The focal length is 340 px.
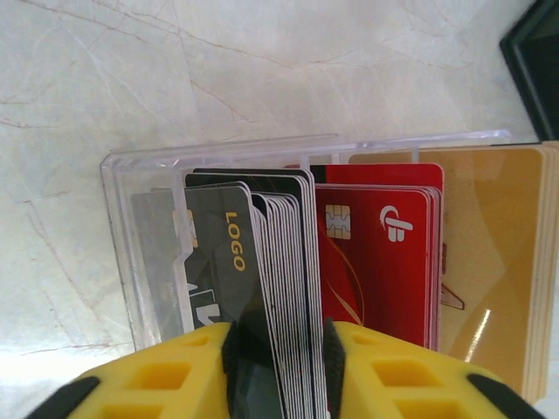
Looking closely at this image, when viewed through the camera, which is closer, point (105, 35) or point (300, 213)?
point (300, 213)

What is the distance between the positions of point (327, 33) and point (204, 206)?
0.10m

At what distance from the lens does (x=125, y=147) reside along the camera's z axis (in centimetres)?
11.9

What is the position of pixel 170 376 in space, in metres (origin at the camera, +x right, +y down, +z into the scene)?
(-0.022, 0.035, 0.071)

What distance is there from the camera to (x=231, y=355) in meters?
0.08

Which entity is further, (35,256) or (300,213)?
(35,256)

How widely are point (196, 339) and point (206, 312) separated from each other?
0.02 metres

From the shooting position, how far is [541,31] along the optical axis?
178 mm

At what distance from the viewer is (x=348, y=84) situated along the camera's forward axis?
15.2 centimetres

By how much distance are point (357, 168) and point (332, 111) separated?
2.05 inches

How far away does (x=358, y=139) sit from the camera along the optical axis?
0.16 meters

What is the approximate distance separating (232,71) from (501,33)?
15.8 centimetres

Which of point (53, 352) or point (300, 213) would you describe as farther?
point (53, 352)

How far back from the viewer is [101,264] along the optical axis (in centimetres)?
12.2

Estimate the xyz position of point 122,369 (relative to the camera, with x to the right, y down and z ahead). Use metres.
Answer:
(-0.030, 0.031, 0.066)

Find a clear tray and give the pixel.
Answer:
(122,218)

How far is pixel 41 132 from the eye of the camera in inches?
4.25

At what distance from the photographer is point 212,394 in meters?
0.06
